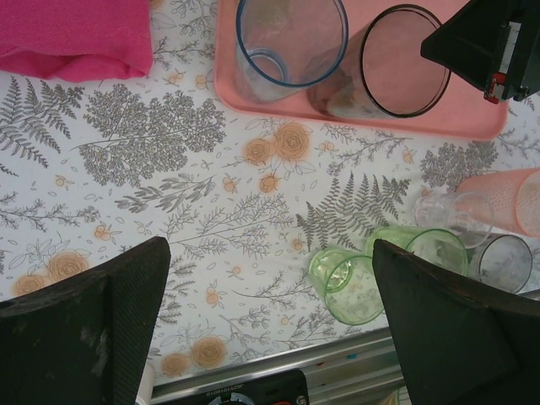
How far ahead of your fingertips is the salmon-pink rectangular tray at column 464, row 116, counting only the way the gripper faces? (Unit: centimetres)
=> ~28.4 cm
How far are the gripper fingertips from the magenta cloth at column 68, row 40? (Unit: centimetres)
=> ~28.6 cm
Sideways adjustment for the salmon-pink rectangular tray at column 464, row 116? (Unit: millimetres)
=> Right 253 mm
